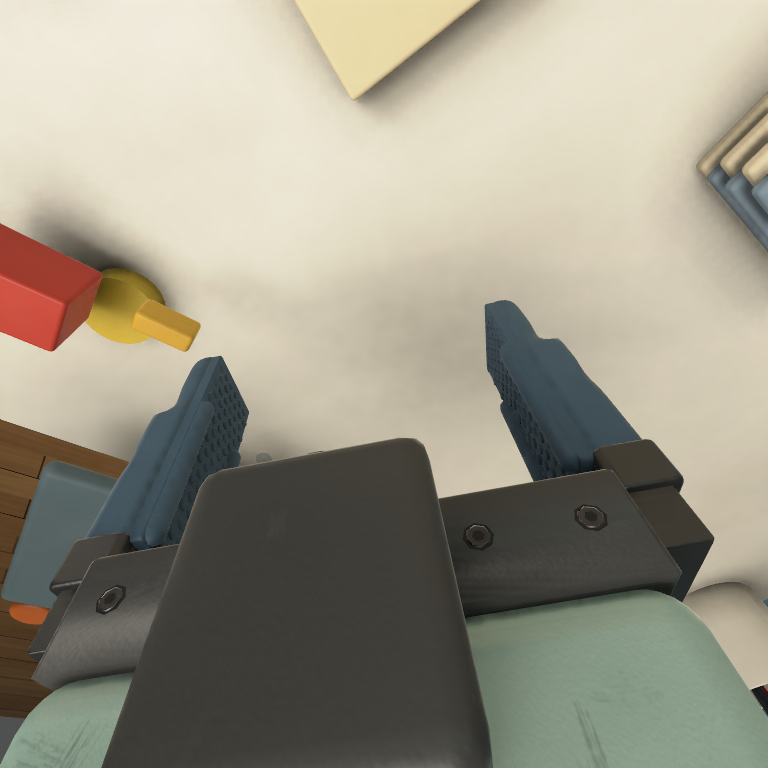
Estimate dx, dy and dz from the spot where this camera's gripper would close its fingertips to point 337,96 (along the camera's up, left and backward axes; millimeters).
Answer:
(123, 12, -34)

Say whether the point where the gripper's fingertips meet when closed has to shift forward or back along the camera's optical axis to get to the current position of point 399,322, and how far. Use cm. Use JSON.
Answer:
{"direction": "forward", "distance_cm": 10.6}

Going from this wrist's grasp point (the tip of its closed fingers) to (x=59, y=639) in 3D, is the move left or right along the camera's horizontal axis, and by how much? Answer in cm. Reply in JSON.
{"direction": "left", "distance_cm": 4.1}

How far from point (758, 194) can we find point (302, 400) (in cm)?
26.6

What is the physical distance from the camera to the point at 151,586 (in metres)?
0.070

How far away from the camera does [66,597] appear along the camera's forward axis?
83mm

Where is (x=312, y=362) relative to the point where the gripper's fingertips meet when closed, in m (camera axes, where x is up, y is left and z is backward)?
(0.006, 0.038, -0.118)

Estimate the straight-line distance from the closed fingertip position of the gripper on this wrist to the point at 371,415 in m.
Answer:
0.153

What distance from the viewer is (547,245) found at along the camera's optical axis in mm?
241

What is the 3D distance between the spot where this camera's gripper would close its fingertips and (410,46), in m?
0.124

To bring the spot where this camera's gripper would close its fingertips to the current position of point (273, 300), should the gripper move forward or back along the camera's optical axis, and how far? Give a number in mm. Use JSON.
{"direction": "forward", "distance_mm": 90}

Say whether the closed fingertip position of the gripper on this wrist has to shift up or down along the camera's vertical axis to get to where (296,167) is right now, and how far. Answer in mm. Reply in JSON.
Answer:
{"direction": "up", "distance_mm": 98}

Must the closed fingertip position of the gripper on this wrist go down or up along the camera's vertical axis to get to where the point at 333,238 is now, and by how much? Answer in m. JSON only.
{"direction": "up", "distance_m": 0.071}

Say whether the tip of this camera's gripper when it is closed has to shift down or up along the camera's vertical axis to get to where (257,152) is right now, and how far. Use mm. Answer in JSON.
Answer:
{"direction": "up", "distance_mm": 103}

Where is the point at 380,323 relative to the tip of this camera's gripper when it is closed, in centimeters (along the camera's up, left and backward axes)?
(2.9, -0.7, -10.5)

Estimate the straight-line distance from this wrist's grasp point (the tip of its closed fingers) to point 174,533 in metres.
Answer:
0.083

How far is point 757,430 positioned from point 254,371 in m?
0.405

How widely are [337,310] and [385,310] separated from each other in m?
0.029

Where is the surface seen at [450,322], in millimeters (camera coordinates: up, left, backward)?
(39, -42, -266)

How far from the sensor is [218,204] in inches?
8.46
